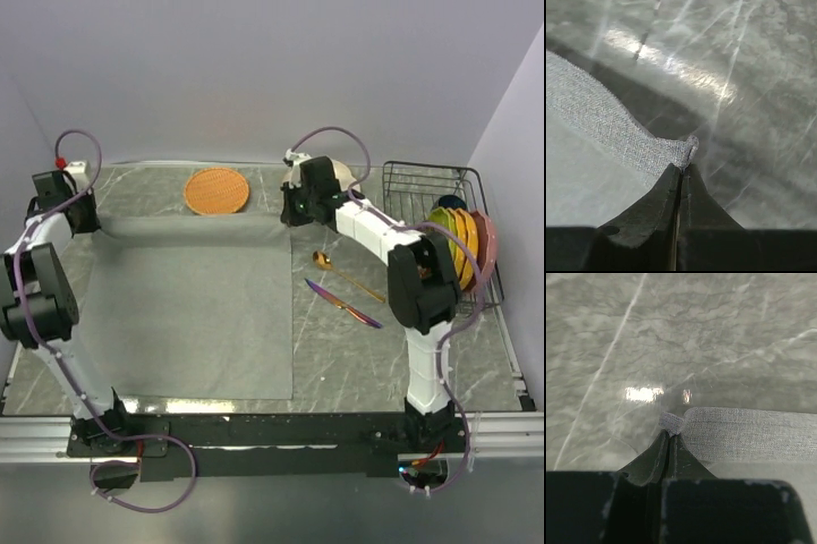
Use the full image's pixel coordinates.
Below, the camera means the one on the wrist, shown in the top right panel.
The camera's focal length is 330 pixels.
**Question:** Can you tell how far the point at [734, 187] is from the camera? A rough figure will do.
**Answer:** approx. 23 centimetres

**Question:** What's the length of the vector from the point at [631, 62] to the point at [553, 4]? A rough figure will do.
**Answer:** approx. 9 centimetres

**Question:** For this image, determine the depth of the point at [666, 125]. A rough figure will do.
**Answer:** approx. 25 centimetres

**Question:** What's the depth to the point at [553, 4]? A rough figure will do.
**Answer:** approx. 27 centimetres

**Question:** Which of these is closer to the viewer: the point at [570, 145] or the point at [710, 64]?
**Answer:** the point at [710, 64]

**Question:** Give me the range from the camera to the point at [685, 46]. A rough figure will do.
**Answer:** approx. 24 centimetres

